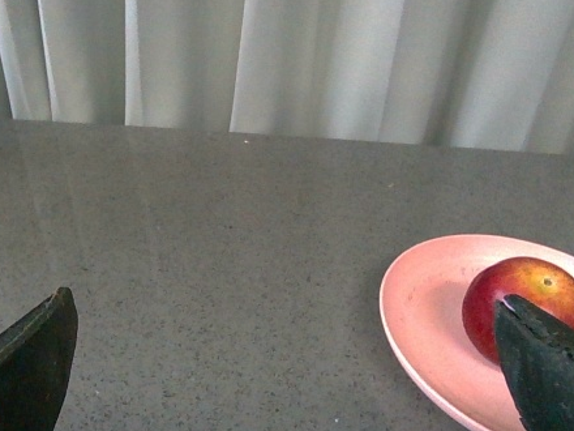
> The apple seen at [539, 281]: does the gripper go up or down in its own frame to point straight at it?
Down
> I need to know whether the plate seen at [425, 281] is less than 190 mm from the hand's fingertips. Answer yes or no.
No
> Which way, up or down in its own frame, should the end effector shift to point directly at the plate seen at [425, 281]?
Down
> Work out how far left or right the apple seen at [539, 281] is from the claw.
207 mm right
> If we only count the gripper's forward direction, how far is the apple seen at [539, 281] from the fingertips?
208 mm
